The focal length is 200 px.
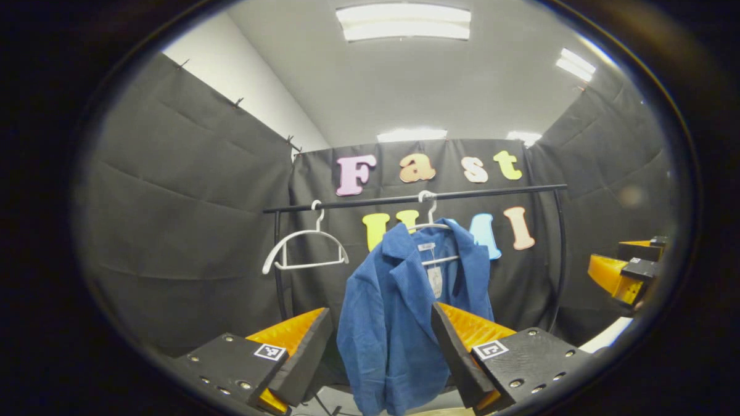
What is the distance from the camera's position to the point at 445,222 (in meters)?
0.512

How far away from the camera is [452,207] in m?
1.053

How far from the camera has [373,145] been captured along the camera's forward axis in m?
1.444

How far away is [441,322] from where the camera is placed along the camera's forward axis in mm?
107

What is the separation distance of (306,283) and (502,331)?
3.832ft

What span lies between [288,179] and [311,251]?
0.656 meters

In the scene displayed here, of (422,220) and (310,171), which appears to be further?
(310,171)

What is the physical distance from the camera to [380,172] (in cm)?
134.6

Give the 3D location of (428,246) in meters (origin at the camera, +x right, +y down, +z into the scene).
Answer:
(0.148, 0.113, 0.479)

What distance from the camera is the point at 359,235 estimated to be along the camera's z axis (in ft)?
3.851

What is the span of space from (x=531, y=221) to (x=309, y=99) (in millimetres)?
3039

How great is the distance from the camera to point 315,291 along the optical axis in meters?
1.023

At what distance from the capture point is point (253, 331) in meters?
0.695

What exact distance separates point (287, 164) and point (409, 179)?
94.4 cm

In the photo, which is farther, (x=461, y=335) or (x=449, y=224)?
(x=449, y=224)

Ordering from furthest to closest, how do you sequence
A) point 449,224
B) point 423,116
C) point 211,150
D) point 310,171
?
point 423,116 → point 310,171 → point 211,150 → point 449,224

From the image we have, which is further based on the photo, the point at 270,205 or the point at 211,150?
the point at 270,205

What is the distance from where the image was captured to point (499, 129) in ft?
7.737

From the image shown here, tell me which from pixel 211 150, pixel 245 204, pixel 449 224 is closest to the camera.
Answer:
pixel 449 224

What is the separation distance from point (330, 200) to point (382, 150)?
22.39 inches

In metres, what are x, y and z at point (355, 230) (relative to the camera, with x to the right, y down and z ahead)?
(-0.089, 0.158, 1.191)

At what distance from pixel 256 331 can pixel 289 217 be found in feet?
2.877

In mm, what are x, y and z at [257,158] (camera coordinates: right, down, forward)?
(-746, -372, 1114)
